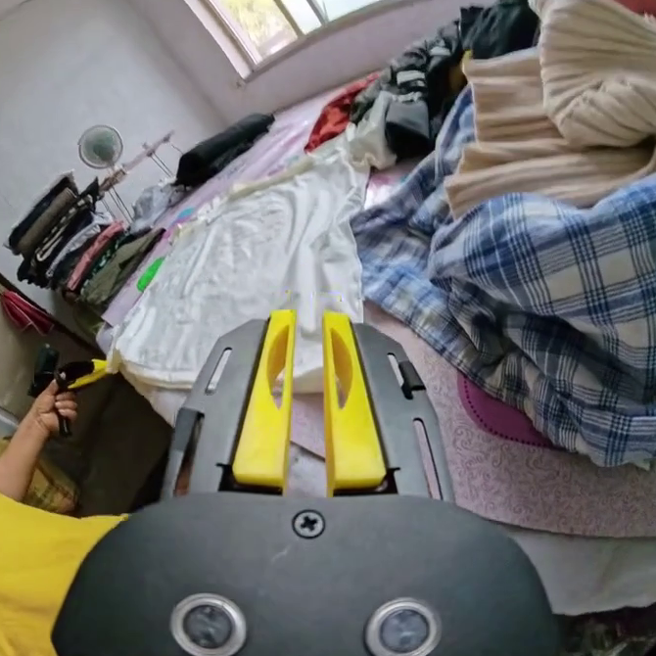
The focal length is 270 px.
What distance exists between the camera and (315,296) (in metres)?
0.305

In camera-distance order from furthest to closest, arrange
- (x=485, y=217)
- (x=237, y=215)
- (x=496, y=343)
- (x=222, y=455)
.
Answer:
(x=237, y=215) > (x=496, y=343) > (x=485, y=217) > (x=222, y=455)

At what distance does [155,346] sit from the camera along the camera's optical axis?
39.5cm

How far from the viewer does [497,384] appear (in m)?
0.176

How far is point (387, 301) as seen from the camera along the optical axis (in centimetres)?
25.8

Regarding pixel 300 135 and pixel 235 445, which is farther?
pixel 300 135

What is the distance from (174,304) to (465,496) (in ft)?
1.642

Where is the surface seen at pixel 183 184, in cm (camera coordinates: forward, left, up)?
(119.3, 74.9, 74.9)

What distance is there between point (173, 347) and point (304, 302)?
22.3 centimetres

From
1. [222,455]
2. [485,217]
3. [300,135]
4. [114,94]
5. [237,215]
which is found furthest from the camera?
[114,94]

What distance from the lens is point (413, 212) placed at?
0.296 metres

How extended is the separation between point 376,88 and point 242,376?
0.806 metres

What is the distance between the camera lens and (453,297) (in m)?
0.192

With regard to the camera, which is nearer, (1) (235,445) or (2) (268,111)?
(1) (235,445)

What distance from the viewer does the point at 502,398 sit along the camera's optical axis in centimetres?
17.2

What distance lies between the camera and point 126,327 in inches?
19.42

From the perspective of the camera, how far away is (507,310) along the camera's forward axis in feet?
0.561

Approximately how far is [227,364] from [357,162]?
51.2cm

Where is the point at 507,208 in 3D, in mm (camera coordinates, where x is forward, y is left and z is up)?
(129, -103, 65)

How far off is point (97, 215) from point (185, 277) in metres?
0.787

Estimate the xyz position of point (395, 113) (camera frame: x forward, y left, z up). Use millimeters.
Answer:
(393, -129, 378)

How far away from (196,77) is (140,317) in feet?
8.875

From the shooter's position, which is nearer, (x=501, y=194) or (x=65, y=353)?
(x=501, y=194)
